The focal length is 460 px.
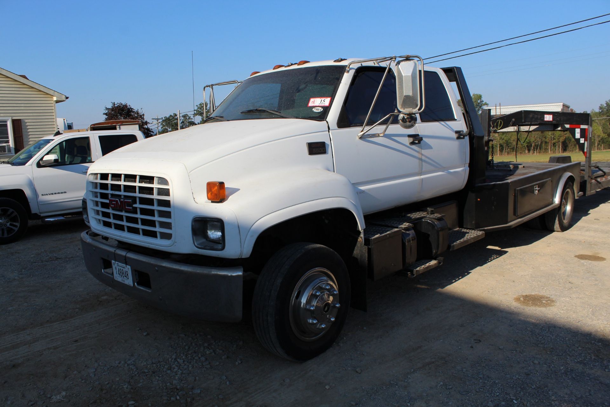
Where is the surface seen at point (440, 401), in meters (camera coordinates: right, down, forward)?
(0.88, 1.29, 3.02)

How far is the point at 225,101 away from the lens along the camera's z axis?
5.10 meters

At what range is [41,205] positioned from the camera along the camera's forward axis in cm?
855

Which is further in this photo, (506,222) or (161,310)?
(506,222)

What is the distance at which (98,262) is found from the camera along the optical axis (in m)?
3.86

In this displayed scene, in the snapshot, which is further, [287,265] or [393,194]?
[393,194]

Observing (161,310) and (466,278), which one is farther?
(466,278)

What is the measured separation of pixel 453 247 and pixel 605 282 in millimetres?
1852

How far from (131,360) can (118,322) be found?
82 centimetres

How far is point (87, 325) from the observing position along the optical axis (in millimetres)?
4336

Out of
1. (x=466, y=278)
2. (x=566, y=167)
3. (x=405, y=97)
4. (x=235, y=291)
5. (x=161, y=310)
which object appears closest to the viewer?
(x=235, y=291)

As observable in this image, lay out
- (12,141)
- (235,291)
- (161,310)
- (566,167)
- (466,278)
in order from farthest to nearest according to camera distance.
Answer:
(12,141)
(566,167)
(466,278)
(161,310)
(235,291)

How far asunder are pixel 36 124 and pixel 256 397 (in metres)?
19.1

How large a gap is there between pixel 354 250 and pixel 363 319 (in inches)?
31.5

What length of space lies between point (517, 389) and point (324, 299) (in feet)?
4.75

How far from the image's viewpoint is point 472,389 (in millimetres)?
3131

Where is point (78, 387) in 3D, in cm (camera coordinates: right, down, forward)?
(-161, 130, 328)

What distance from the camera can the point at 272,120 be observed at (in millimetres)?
4098

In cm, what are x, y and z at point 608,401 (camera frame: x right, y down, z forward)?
(193, 126, 294)

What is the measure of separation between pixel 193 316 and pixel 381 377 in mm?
1417

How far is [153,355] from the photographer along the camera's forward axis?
3.76 m

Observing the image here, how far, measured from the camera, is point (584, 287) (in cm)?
505

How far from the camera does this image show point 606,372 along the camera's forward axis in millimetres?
3289
